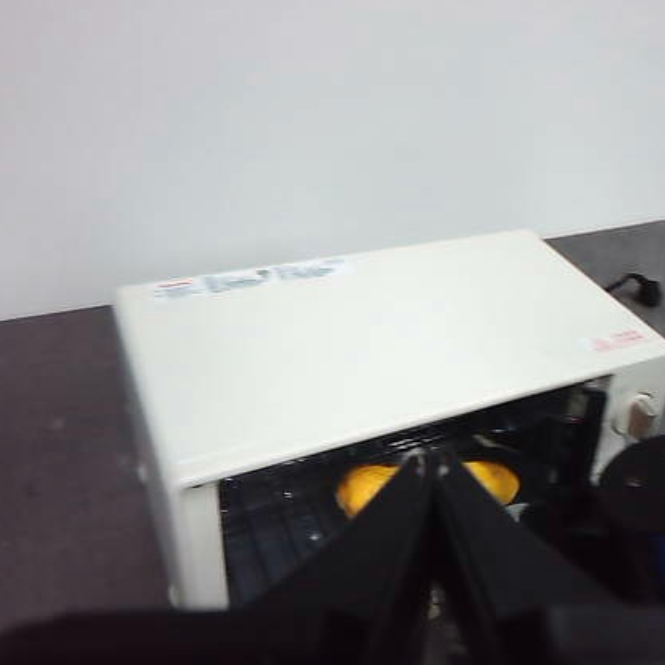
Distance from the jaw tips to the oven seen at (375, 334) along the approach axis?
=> 34.5 centimeters
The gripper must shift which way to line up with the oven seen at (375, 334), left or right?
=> left
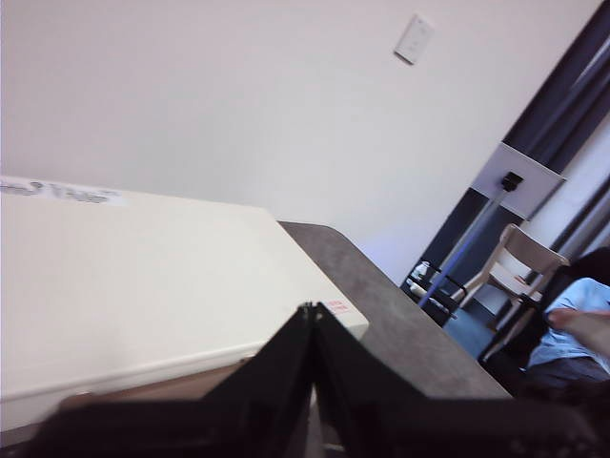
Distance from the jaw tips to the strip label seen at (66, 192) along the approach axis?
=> 23.2 centimeters
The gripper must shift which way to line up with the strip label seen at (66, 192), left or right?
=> left
